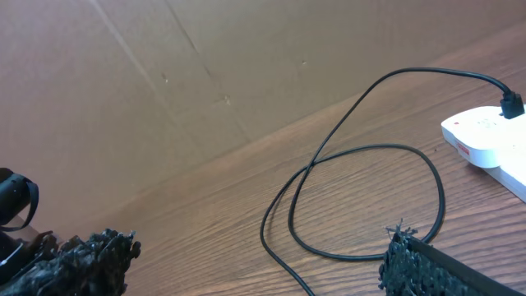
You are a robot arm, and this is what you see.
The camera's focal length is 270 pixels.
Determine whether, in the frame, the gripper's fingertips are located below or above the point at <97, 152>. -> below
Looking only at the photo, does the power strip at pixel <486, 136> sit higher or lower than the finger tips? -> higher
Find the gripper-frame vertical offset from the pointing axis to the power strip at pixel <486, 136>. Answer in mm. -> down by 24 mm
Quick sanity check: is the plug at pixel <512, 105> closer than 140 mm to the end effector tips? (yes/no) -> no
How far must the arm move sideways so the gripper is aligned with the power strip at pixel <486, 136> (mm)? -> right by 213 mm
